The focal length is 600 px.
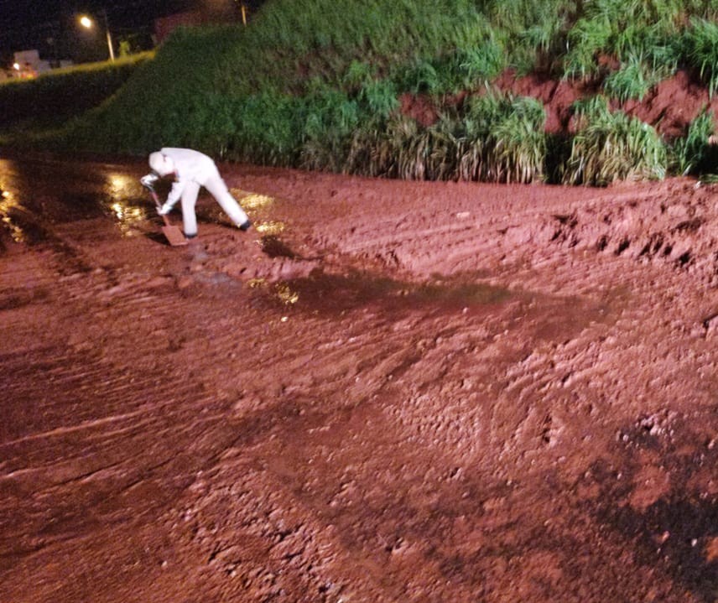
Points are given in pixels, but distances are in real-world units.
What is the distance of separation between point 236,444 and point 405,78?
9007 millimetres

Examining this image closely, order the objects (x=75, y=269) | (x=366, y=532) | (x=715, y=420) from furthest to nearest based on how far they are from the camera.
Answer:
(x=75, y=269) → (x=715, y=420) → (x=366, y=532)

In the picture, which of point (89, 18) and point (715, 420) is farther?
point (89, 18)

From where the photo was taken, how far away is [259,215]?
7.84 meters

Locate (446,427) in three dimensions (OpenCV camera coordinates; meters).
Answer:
(0.49, 0.70, 3.32)

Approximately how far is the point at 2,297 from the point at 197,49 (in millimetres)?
14482

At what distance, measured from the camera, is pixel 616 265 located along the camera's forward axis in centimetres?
522

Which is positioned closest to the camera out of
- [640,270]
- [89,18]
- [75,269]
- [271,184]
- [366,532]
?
[366,532]

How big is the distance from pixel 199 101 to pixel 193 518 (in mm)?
14264

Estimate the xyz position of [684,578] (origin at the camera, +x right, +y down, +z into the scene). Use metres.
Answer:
(1.31, 1.11, 2.39)

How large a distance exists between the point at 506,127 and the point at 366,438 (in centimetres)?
619

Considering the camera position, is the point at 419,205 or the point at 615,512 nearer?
the point at 615,512

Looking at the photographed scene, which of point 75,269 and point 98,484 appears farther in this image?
point 75,269

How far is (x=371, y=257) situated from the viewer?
600cm

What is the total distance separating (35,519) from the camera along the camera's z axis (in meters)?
2.82

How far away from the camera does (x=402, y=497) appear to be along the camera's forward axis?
9.36 ft

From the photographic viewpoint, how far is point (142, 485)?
3.00m

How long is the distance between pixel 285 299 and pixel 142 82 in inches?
658

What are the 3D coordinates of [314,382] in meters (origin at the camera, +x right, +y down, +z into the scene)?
(-0.29, 0.52, 3.84)

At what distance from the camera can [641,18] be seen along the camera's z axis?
888 cm

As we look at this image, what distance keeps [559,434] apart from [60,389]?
3.14m

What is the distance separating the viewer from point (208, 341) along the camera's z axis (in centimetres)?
447

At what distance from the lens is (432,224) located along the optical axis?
6.63 metres
